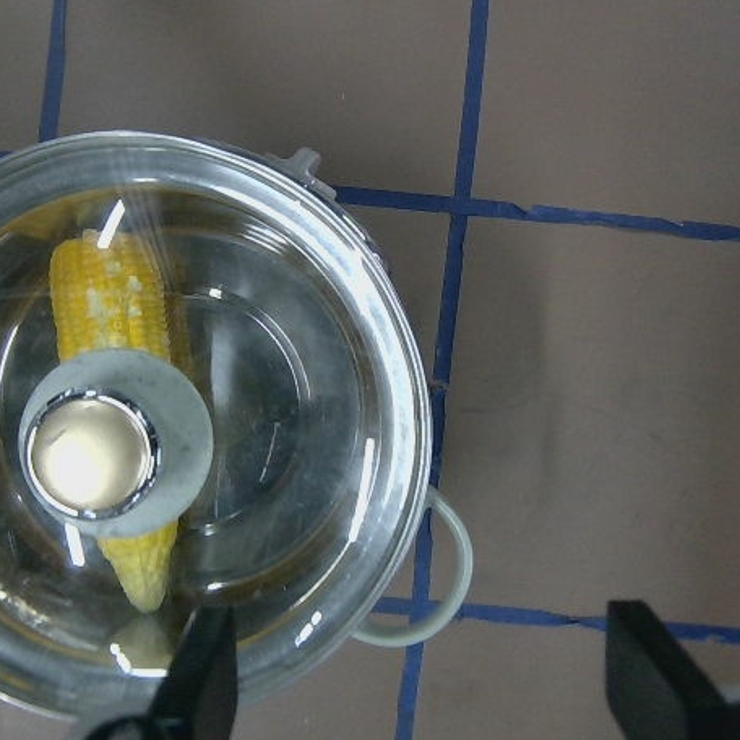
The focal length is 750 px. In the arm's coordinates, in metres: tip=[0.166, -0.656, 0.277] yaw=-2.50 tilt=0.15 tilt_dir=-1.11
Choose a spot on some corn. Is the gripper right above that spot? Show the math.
Corn: pixel (107, 289)
Spot straight below the gripper: (384, 514)
Gap right in the picture ≈ -0.122 m
Gap up in the picture ≈ 0.100 m
Picture right, in the arm's axes = (cos(yaw), sin(yaw)) = (cos(-2.50), sin(-2.50)) = (-0.801, -0.598)
Picture up, in the arm's axes = (-sin(yaw), cos(yaw)) = (0.598, -0.801)
Move = gap right × picture right + gap up × picture up = -0.122 × (-0.801, -0.598) + 0.100 × (0.598, -0.801) = (0.158, -0.007) m
New position = tip + move = (0.166, -0.656) + (0.158, -0.007) = (0.324, -0.663) m
Distance to move = √(0.158² + (-0.007)²) = 0.158 m
Lined up (within 0.02 m)? 0.158 ≥ 0.02, so no
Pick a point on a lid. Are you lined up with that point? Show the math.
Lid: pixel (137, 400)
Spot straight below the gripper: (384, 514)
Gap right in the picture ≈ -0.088 m
Gap up in the picture ≈ 0.049 m
Picture right, in the arm's axes = (cos(yaw), sin(yaw)) = (cos(-2.50), sin(-2.50)) = (-0.801, -0.598)
Picture up, in the arm's axes = (-sin(yaw), cos(yaw)) = (0.598, -0.801)
Move = gap right × picture right + gap up × picture up = -0.088 × (-0.801, -0.598) + 0.049 × (0.598, -0.801) = (0.100, 0.013) m
New position = tip + move = (0.166, -0.656) + (0.100, 0.013) = (0.266, -0.643) m
Distance to move = √(0.100² + 0.013²) = 0.101 m
Lined up (within 0.02 m)? 0.101 ≥ 0.02, so no
